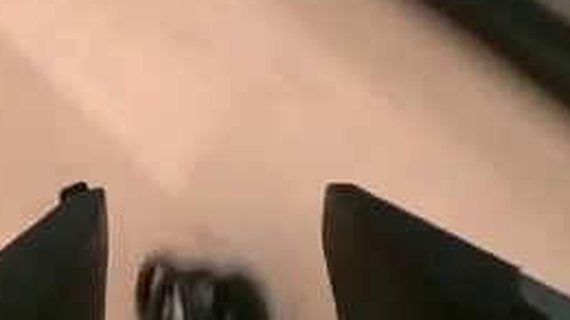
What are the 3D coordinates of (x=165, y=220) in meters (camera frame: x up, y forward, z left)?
(-0.018, 0.210, 0.036)

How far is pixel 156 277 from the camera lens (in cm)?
20.4

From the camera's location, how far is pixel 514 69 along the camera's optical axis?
0.742 feet

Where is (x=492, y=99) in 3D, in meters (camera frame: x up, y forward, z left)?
(0.018, 0.224, -0.060)

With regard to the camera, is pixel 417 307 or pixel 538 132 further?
pixel 538 132

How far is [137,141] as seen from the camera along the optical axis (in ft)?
0.702

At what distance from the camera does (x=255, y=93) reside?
0.220m

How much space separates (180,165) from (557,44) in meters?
0.116

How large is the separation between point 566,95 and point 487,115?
2.4 cm

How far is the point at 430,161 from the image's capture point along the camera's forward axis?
0.219m

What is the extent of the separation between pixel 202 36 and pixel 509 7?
0.093 meters

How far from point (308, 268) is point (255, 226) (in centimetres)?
1.9

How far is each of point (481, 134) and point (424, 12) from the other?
1.62 inches

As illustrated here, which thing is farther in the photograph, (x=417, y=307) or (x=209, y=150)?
(x=209, y=150)

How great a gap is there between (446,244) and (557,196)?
141mm

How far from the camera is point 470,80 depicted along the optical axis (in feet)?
0.738

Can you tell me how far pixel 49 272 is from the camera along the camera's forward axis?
0.242 ft

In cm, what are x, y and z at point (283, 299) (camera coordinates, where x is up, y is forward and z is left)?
(-3.9, 20.9, 0.1)

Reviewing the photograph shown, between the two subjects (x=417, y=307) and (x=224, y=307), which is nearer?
(x=417, y=307)

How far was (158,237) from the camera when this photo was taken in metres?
0.209

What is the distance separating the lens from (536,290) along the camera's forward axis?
79 mm
